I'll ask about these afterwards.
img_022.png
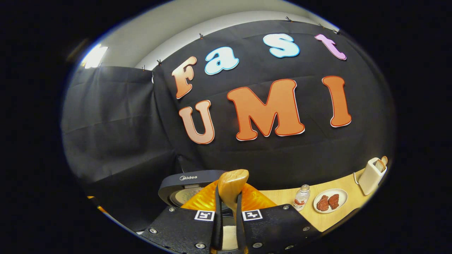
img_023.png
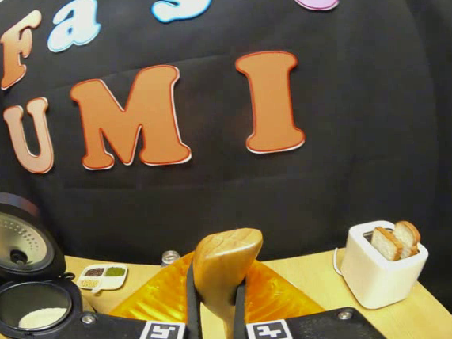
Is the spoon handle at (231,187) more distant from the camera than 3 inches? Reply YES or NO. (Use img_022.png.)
YES.
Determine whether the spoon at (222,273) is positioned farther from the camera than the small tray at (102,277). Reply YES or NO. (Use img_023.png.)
NO.
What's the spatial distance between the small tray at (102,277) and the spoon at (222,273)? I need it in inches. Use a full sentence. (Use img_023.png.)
The spoon at (222,273) lies at a distance from the small tray at (102,277) of about 27.7 inches.
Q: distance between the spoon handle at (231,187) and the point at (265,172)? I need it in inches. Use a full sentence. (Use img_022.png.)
The actual distance between the spoon handle at (231,187) and the point at (265,172) is close to 20.9 inches.
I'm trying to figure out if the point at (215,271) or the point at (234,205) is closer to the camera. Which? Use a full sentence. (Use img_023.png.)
Of the point at (215,271) and the point at (234,205), the shallower in depth is the point at (215,271).
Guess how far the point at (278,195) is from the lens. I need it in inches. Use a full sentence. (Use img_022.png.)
The point at (278,195) lies at roughly 17.8 inches from the camera.
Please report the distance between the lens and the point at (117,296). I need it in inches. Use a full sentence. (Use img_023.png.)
From where the picture was taken, the point at (117,296) is about 21.6 inches away.
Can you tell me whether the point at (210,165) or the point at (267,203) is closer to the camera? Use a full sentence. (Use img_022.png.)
Between the point at (210,165) and the point at (267,203), the one that comes first in depth is the point at (267,203).
